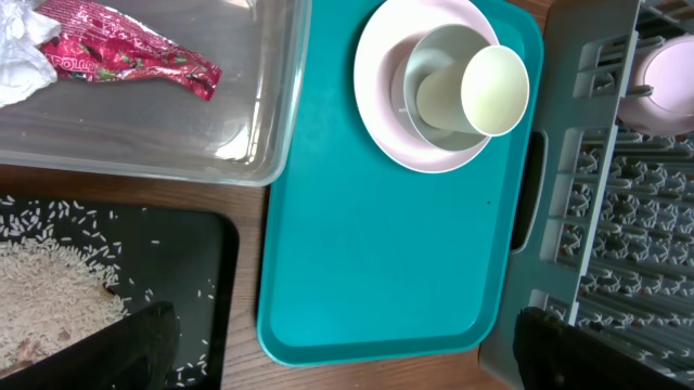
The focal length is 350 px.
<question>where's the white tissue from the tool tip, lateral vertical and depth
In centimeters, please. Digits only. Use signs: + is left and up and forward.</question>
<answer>[19.2, 7.0, 16.4]</answer>
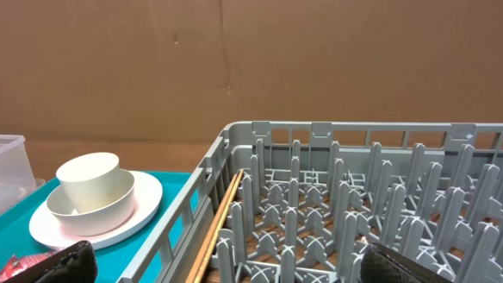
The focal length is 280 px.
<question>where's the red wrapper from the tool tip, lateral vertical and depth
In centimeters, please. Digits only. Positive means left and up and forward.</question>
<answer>[24.4, -17.3, 15.4]</answer>
